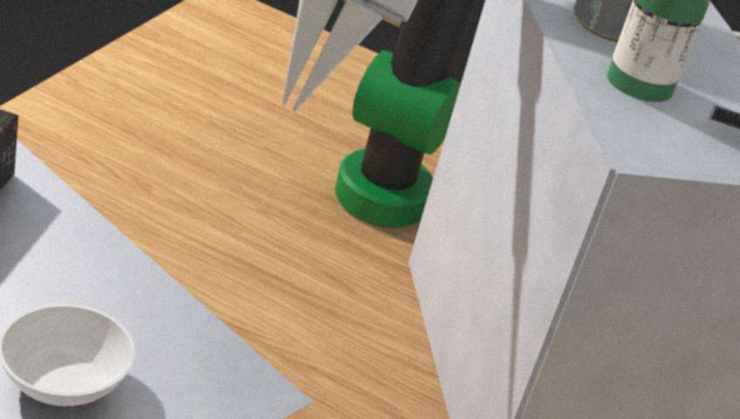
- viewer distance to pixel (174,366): 1.115 m
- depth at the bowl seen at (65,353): 1.093 m
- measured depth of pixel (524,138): 1.014 m
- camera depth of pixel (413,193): 1.346 m
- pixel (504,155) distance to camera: 1.056 m
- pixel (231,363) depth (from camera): 1.133 m
